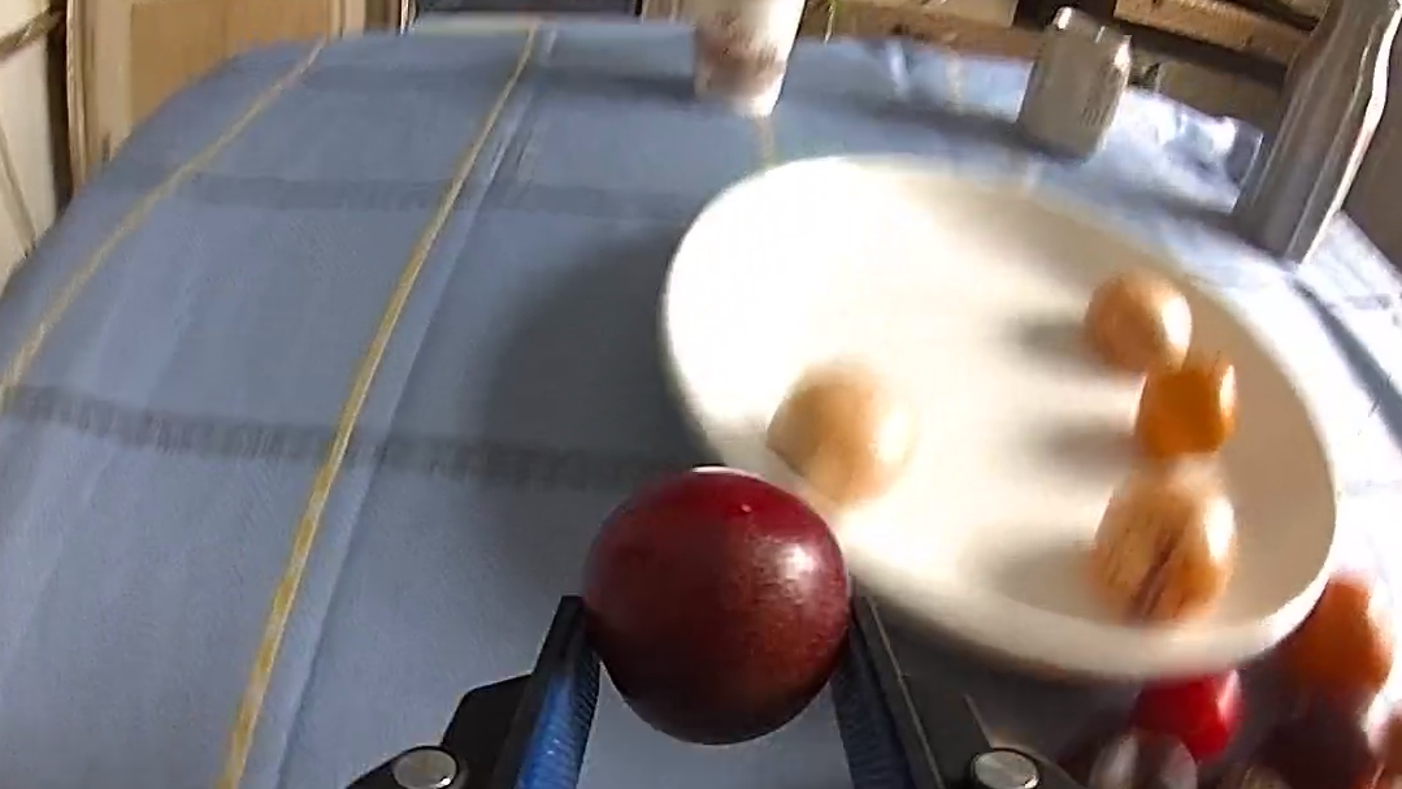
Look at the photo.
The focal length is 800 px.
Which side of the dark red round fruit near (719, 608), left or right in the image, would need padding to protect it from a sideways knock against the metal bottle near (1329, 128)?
right

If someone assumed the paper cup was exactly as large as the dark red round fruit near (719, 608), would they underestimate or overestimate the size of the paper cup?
underestimate

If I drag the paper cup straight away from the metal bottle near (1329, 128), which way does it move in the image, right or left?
left

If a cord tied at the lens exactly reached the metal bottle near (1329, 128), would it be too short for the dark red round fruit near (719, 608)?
no

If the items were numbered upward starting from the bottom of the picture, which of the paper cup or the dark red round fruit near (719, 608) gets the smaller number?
the dark red round fruit

